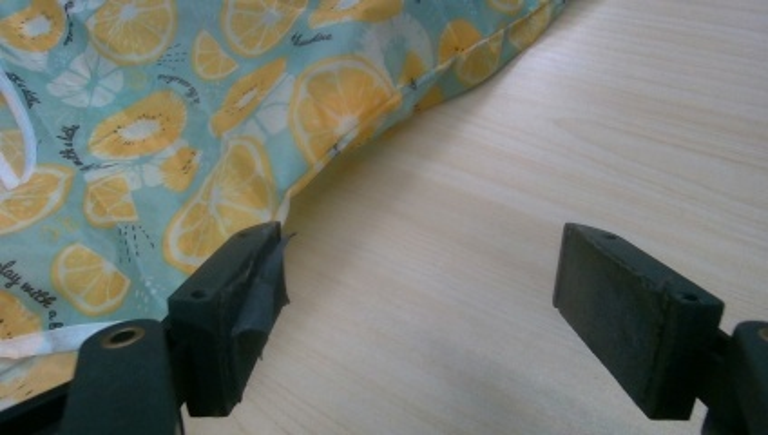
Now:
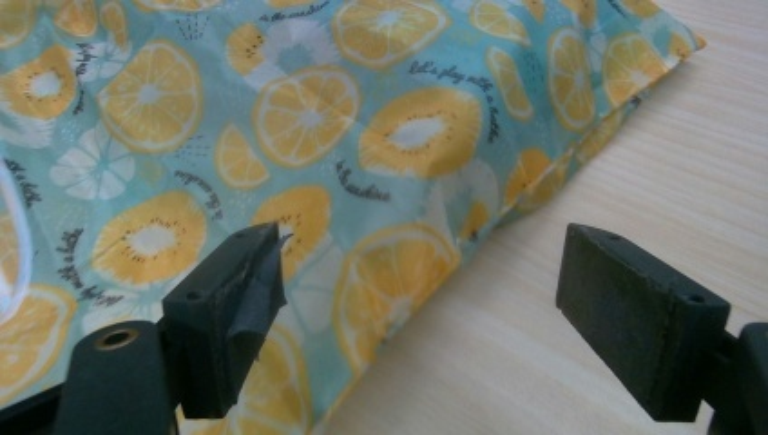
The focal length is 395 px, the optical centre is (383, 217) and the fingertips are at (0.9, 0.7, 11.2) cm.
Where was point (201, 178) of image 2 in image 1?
[181, 77]
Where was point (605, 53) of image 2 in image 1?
out of view
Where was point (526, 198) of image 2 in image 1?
[460, 63]
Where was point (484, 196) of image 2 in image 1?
[417, 49]
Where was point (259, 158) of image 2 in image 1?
[229, 55]
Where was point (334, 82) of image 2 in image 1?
out of view
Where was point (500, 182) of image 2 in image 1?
[432, 40]
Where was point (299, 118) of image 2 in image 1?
[261, 18]
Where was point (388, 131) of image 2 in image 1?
[331, 5]
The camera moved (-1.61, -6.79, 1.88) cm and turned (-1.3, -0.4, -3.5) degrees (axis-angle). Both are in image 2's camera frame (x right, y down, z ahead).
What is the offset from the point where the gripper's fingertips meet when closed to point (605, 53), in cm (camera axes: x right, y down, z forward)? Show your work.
In image 1: out of view, so can't triangulate
Estimated depth: about 22.9 cm
Right of the camera: about 13.0 cm
Down from the camera: about -9.6 cm
From the fingertips = (right, down, depth) - fingertips = (13.0, -9.6, 22.9) - (0.9, 0.7, 11.2) = (12.1, -10.3, 11.7) cm
Between the fingers? no
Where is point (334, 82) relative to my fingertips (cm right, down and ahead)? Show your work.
In image 1: out of view, so can't triangulate
Estimated depth: about 18.3 cm
Right of the camera = (x - centre x) * depth / focal length = (334 - 383) * 18.3 / 395 = -2.3 cm
Down from the camera = (y - centre y) * depth / focal length = (82 - 217) * 18.3 / 395 = -6.3 cm
From the fingertips = (right, down, depth) - fingertips = (-2.3, -6.3, 18.3) - (0.9, 0.7, 11.2) = (-3.2, -7.0, 7.1) cm
Between the fingers? no
